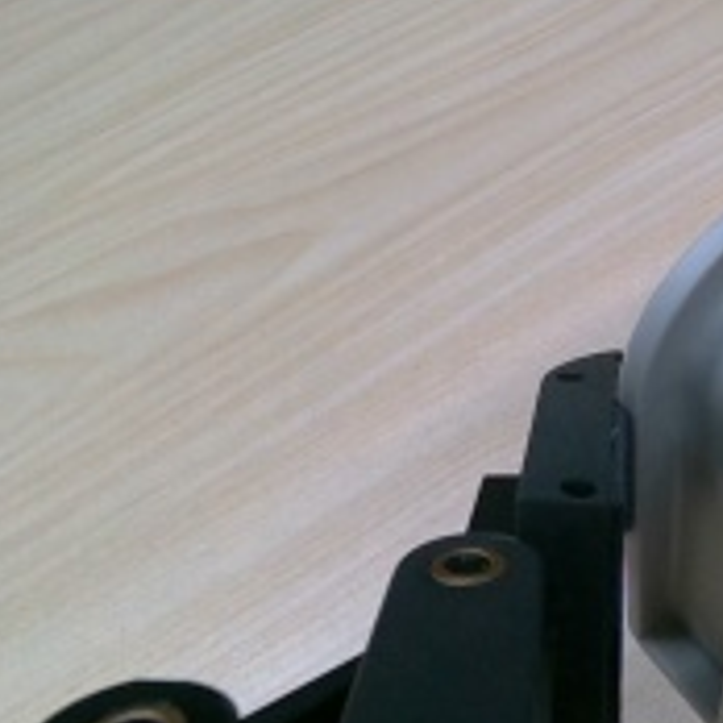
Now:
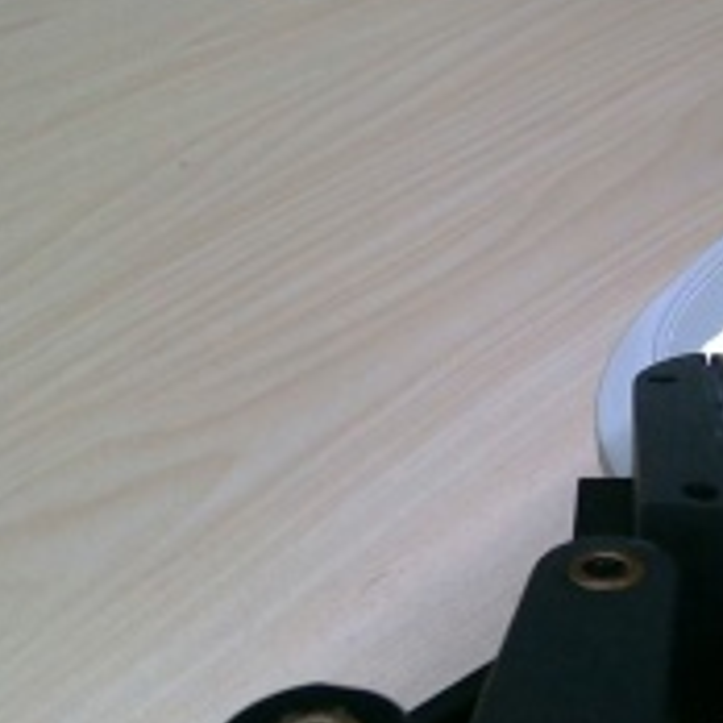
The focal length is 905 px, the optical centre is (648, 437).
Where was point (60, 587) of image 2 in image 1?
[114, 361]
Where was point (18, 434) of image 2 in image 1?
[91, 210]
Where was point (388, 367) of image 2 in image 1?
[494, 147]
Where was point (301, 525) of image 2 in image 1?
[382, 305]
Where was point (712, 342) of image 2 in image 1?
moved
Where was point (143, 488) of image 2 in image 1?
[213, 264]
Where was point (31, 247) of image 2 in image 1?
[125, 37]
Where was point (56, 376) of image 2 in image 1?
[136, 155]
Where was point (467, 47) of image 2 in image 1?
out of view
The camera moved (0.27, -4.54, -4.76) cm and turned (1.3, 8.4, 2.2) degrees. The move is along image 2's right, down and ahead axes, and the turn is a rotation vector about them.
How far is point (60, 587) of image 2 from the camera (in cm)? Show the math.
Same point in image 1: (114, 361)
Lens distortion: small
With the camera's turn undone = (114, 361) rotated by (-1.3, -8.4, -2.2) degrees = (-85, 400)
Shift in y = 400 - 587 = -187 px
Pixels from centre = 400 - 437 = -37 px
Depth = (focal length * move down - pixels from centre * move ahead) / shift = (905 * (-4.54) - (-37) * (-4.76)) / (-187) = (-4108.7 - 176.12) / (-187) = -4284.82 / (-187) = 22.9 cm
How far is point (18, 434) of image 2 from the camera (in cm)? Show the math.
Same point in image 1: (91, 210)
Lens distortion: small
With the camera's turn undone = (91, 210) rotated by (-1.3, -8.4, -2.2) degrees = (-117, 234)
Shift in y = 234 - 434 = -200 px
Pixels from centre = 234 - 437 = -203 px
Depth = (focal length * move down - pixels from centre * move ahead) / shift = (905 * (-4.54) - (-203) * (-4.76)) / (-200) = (-4108.7 - 966.28) / (-200) = -5074.98 / (-200) = 25.4 cm
